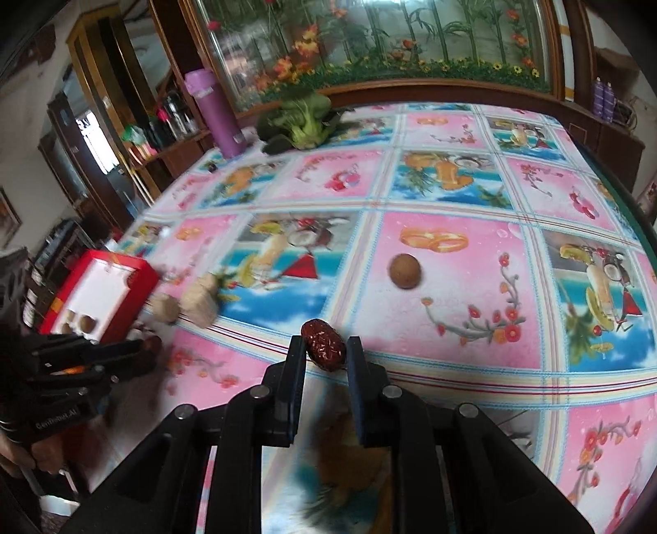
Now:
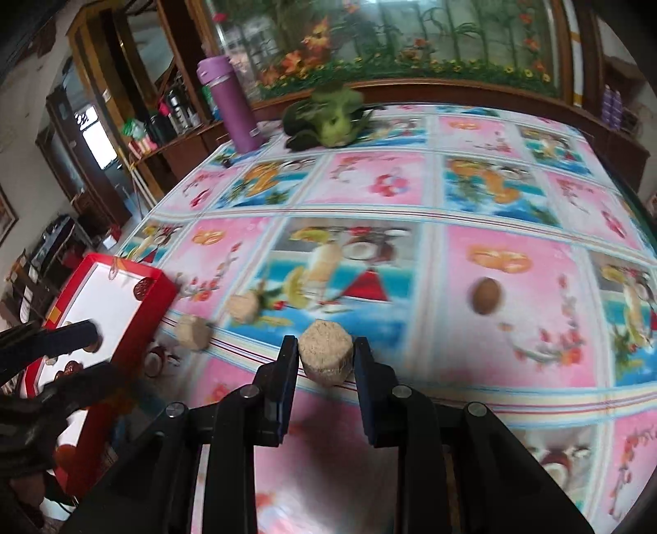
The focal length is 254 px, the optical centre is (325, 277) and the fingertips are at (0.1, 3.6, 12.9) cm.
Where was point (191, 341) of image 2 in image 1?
[164, 315]
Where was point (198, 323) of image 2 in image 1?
[170, 301]
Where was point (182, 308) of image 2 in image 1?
[160, 291]
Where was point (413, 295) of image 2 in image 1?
[340, 273]
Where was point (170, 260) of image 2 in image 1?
[156, 254]
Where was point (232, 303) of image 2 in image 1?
[198, 285]
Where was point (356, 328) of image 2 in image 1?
[287, 302]
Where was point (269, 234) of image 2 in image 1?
[235, 228]
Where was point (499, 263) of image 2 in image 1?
[431, 243]
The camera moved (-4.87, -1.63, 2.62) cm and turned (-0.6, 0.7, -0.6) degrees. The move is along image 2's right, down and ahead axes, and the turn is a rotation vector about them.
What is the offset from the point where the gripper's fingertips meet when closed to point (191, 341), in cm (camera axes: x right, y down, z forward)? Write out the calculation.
Match in image 1: (164, 315)
Lens distortion: too large to triangulate
Depth by eye ≈ 15.3 cm
Right of the camera ≈ -9.2 cm
Down from the camera ≈ 4.3 cm
From the fingertips = (right, down, depth) - fingertips = (-9.2, 4.3, 15.3) - (0.1, 3.6, 12.9) = (-9.3, 0.7, 2.4) cm
Between the fingers? no
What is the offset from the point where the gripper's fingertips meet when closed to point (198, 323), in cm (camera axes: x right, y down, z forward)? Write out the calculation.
Match in image 1: (170, 301)
Lens distortion: too large to triangulate
Depth by eye ≈ 16.2 cm
Right of the camera ≈ -9.1 cm
Down from the camera ≈ 3.2 cm
From the fingertips = (right, down, depth) - fingertips = (-9.1, 3.2, 16.2) - (0.1, 3.6, 12.9) = (-9.2, -0.4, 3.3) cm
Between the fingers? no
